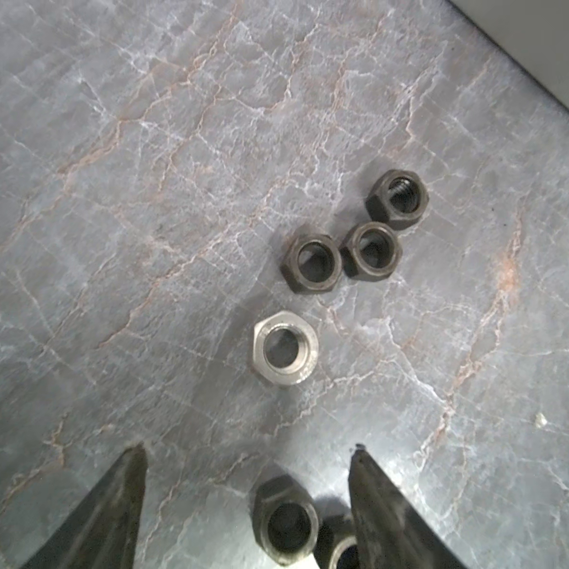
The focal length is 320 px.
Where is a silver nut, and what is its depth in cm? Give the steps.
Position in the image: (286, 342)
Edge pixels: (252, 346), (319, 350)
Size in the image = √((319 - 252)² + (350 - 346)²) = 67 px
Actual size ≈ 2.4 cm
Distance from the camera = focal length × actual size / size in the image = 320 × 2.4 / 67 = 11.5 cm
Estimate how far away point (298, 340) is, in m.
0.123
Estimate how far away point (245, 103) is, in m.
0.138
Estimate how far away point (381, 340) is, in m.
0.131
